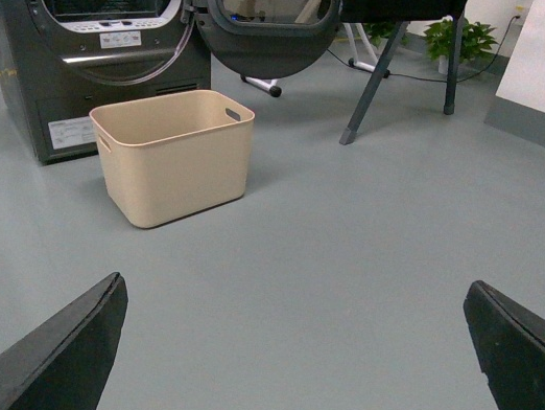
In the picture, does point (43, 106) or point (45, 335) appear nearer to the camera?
point (45, 335)

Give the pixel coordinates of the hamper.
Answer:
(174, 154)

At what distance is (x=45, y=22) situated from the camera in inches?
40.28

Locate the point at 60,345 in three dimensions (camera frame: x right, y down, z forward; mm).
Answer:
(-38, 25, 71)

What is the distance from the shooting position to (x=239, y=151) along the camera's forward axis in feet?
3.45

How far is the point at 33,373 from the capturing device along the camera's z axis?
0.211 feet

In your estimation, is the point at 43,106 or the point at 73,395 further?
the point at 43,106

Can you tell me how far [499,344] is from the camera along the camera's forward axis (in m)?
0.09

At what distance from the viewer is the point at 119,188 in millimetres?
975

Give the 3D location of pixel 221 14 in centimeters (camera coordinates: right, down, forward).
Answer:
(-14.3, -53.5, 117.2)

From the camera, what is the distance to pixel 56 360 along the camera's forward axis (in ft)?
0.23

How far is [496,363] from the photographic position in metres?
0.09

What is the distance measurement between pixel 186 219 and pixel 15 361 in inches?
40.96

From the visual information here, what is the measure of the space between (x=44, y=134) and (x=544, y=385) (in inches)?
50.12

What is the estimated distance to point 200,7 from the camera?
1.17 metres

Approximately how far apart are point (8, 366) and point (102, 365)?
0.94 inches
